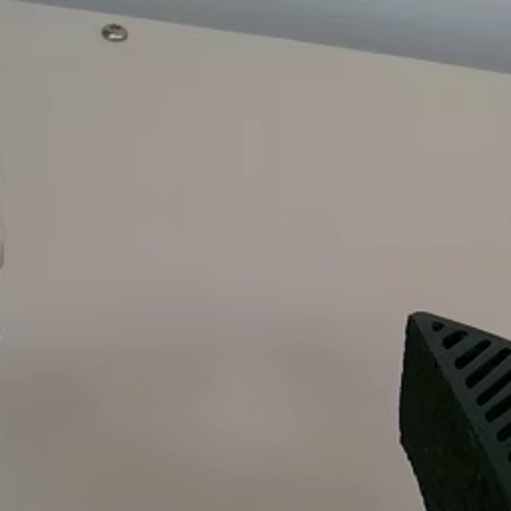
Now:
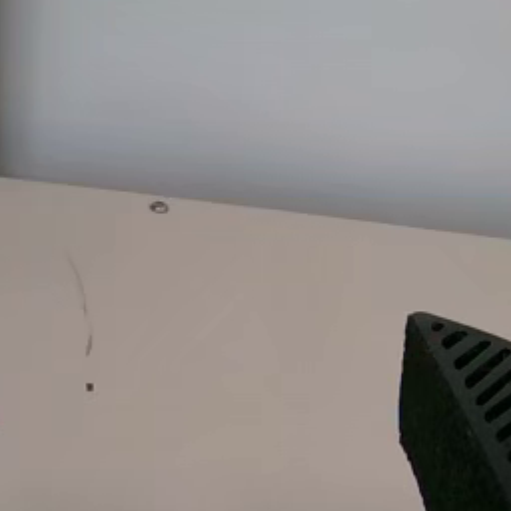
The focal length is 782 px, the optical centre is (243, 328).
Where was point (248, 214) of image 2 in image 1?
[237, 41]
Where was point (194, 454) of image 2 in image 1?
[148, 437]
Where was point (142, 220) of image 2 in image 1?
[88, 53]
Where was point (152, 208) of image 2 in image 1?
[104, 34]
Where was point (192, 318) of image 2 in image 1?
[153, 209]
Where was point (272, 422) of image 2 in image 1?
[262, 378]
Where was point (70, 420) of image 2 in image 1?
out of view
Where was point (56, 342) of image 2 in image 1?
out of view
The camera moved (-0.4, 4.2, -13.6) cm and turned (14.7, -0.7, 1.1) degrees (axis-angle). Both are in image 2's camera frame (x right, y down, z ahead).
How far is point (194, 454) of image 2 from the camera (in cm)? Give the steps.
Match in image 1: (148, 437)
Lens distortion: small
Without the rotation = (148, 437) rotated by (-14.7, 0.7, -1.1) degrees = (155, 656)
Disparity in y = 656 - 454 = 202 px
Pixels from centre = 656 - 328 = 328 px
Depth = (focal length * move down - pixels from centre * move ahead) / disparity = (782 * 4.2 - 328 * (-13.6)) / 202 = (3284.4 - (-4460.8)) / 202 = 7745.2 / 202 = 38.3 cm
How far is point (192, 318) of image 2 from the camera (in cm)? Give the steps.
Match in image 1: (153, 209)
Lens distortion: small
Without the rotation = (153, 209) rotated by (-14.7, 0.7, -1.1) degrees = (163, 413)
Disparity in y = 413 - 318 = 95 px
Pixels from centre = 413 - 328 = 85 px
Depth = (focal length * move down - pixels from centre * move ahead) / disparity = (782 * 4.2 - 85 * (-13.6)) / 95 = (3284.4 - (-1156)) / 95 = 4440.4 / 95 = 46.7 cm
